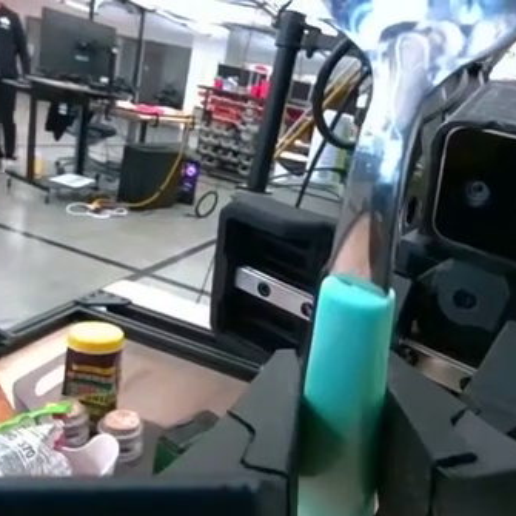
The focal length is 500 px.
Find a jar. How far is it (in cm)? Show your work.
Pixel: (96, 338)
Edges: (87, 411), (97, 322)
Size in the image = √((97 - 87)² + (411 - 322)²) = 90 px
Actual size ≈ 8.4 cm
Depth = focal length · actual size / size in the image = 500 · 8.4 / 90 = 46.7 cm
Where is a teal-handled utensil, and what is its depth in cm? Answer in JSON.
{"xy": [421, 37], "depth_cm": 8.6}
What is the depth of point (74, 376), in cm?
45.3
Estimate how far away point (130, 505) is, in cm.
3.6
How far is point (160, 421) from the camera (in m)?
0.546
